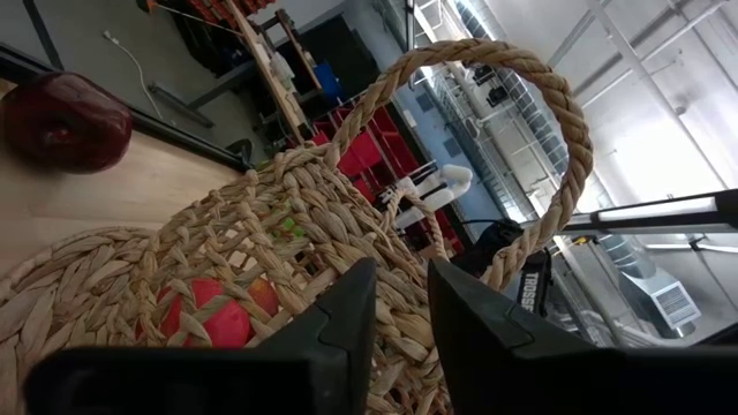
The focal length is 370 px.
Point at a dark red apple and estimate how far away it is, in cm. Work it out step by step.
Position in the image: (63, 121)
Edge pixels: (66, 73), (66, 171)
Apparent size = 171 - 73 = 98 px
Actual size ~ 7.2 cm
Depth = focal length * actual size / apparent size = 370 * 7.2 / 98 = 27.2 cm
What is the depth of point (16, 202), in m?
0.25
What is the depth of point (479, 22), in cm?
356.8
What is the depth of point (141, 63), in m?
2.17
